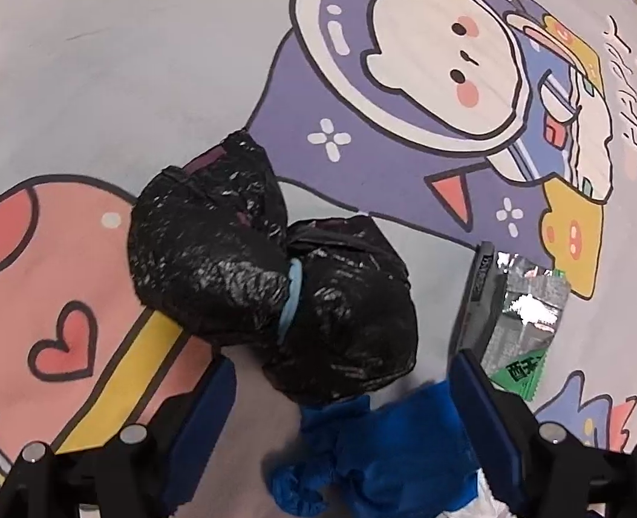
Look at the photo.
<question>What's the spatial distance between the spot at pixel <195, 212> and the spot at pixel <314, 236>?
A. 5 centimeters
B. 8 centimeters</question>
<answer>A.</answer>
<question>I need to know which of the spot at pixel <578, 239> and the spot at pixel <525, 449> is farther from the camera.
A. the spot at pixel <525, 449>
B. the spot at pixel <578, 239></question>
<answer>B.</answer>
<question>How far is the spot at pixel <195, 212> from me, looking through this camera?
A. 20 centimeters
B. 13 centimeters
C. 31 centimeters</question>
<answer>B.</answer>
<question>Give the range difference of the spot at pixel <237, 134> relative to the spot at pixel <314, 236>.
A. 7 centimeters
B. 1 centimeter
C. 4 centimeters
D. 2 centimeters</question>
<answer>D.</answer>
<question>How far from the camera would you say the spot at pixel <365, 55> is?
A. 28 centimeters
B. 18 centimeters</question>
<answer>B.</answer>
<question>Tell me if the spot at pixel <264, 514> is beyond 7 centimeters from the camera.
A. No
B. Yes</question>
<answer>B.</answer>
